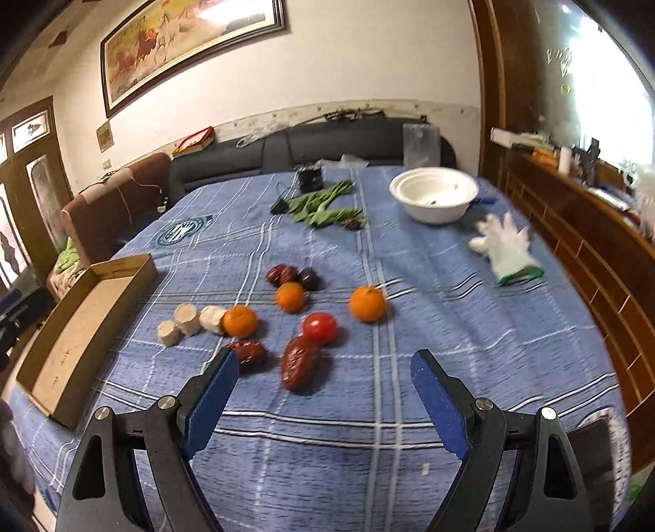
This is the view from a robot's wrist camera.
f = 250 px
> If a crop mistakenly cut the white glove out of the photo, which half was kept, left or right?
left
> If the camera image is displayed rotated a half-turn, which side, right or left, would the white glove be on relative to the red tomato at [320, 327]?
left
